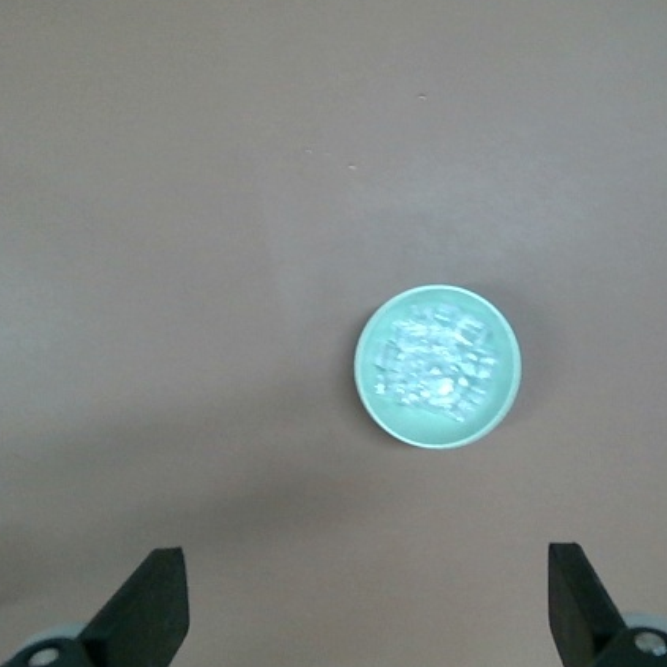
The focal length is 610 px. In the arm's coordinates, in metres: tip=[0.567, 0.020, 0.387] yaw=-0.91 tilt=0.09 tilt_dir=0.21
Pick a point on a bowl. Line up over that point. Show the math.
Bowl: at (375, 400)
Spot straight below the gripper: (376, 387)
Gap right in the picture ≈ -0.001 m
Gap up in the picture ≈ -0.011 m
Picture right, in the arm's axes = (cos(yaw), sin(yaw)) = (cos(-0.91), sin(-0.91)) = (0.614, -0.790)
Picture up, in the arm's axes = (-sin(yaw), cos(yaw)) = (0.790, 0.614)
Move = gap right × picture right + gap up × picture up = -0.001 × (0.614, -0.790) + (-0.011) × (0.790, 0.614) = (-0.009, -0.006) m
New position = tip + move = (0.567, 0.020) + (-0.009, -0.006) = (0.558, 0.014) m
Distance to move = √((-0.009)² + (-0.006)²) = 0.011 m
Lined up before the move (within 0.02 m)? 0.011 < 0.02, so yes
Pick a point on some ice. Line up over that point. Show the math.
Ice: at (438, 359)
Spot straight below the gripper: (376, 387)
Gap right in the picture ≈ 0.054 m
Gap up in the picture ≈ 0.022 m
Picture right, in the arm's axes = (cos(yaw), sin(yaw)) = (cos(-0.91), sin(-0.91)) = (0.614, -0.790)
Picture up, in the arm's axes = (-sin(yaw), cos(yaw)) = (0.790, 0.614)
Move = gap right × picture right + gap up × picture up = 0.054 × (0.614, -0.790) + 0.022 × (0.790, 0.614) = (0.051, -0.029) m
New position = tip + move = (0.567, 0.020) + (0.051, -0.029) = (0.618, -0.009) m
Distance to move = √(0.051² + (-0.029)²) = 0.059 m
Lined up before the move (within 0.02 m)? 0.059 ≥ 0.02, so no
